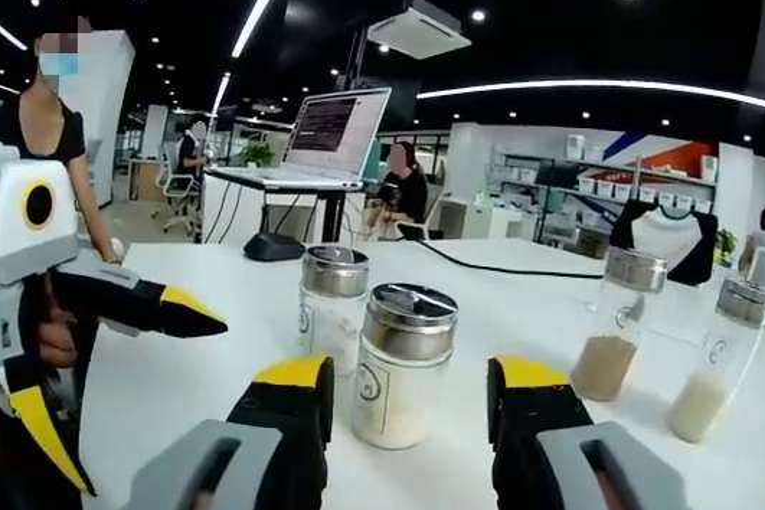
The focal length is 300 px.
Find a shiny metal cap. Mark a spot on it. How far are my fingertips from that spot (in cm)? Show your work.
Where the fingertips would meet: pixel (435, 346), depth ≈ 12.8 cm
Shiny metal cap: pixel (334, 270), depth ≈ 17.8 cm
Ahead = object depth - fingertip depth = 17.8 - 12.8 = 5.0 cm
Right of the fingertips ≈ -5.7 cm
Down from the fingertips ≈ -2.7 cm
Distance = sqrt(ahead^2 + right^2 + down^2) = sqrt(5.0^2 + (-5.7)^2 + (-2.7)^2) = 8.0 cm
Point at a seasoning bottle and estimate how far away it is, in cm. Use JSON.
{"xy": [636, 274], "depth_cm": 17.3}
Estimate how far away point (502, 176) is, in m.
5.30
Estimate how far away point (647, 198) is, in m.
3.60
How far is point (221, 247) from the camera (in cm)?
42.5
